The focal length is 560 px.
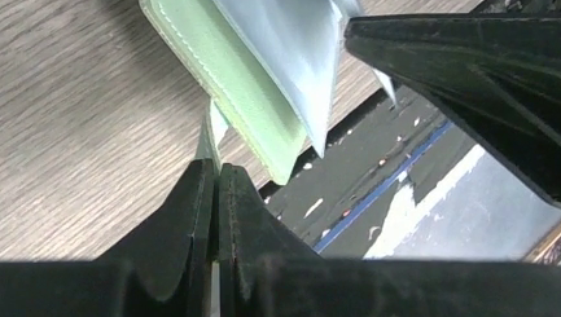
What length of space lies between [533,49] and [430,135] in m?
0.231

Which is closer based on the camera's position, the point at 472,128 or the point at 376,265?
the point at 376,265

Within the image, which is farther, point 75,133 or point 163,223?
point 75,133

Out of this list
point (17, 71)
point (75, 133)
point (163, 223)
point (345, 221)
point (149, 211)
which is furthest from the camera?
point (345, 221)

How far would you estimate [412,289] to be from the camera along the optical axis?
35 millimetres

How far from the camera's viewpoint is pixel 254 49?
15.7cm

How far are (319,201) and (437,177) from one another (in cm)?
12.4

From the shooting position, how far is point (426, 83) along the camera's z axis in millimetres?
162

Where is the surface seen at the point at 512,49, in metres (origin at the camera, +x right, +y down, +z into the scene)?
(0.053, -0.025, 0.133)

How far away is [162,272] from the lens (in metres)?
0.077

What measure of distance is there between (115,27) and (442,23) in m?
0.093

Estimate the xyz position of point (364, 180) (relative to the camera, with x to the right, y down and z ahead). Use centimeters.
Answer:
(4.6, 1.2, 32.3)

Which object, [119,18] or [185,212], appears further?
[119,18]

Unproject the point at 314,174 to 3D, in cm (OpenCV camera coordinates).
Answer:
(1.6, 0.7, 28.4)

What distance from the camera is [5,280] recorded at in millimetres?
33

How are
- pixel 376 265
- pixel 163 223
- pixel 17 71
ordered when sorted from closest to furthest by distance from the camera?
pixel 376 265
pixel 163 223
pixel 17 71

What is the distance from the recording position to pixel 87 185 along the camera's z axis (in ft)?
0.603

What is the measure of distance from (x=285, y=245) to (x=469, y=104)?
95mm

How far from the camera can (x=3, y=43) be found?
0.463 ft

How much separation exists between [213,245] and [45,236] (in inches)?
4.16

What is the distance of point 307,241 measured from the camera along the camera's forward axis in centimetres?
30.7

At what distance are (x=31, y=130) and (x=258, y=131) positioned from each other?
0.068 meters

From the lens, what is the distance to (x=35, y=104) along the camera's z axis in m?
0.157
